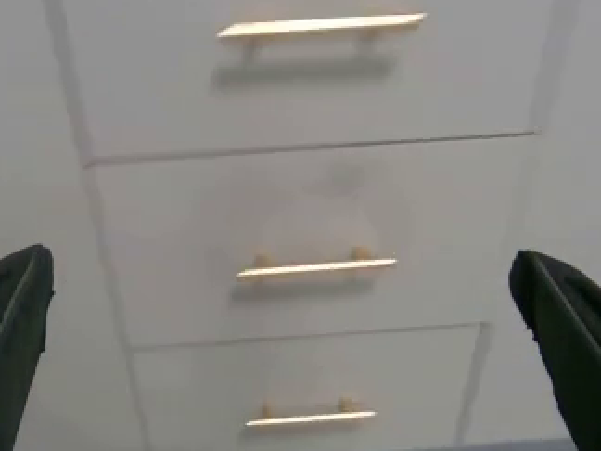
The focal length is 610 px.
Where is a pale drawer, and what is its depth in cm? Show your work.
Pixel: (184, 90)
Edge pixels: (73, 53), (540, 53)
Apparent span = 540 - 73 = 467 px
True span ≈ 39.7 cm
Distance = focal length * true span / apparent span = 610 * 39.7 / 467 = 51.9 cm
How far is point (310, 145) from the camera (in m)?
0.557
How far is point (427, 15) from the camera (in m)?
0.497
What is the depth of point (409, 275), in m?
0.659
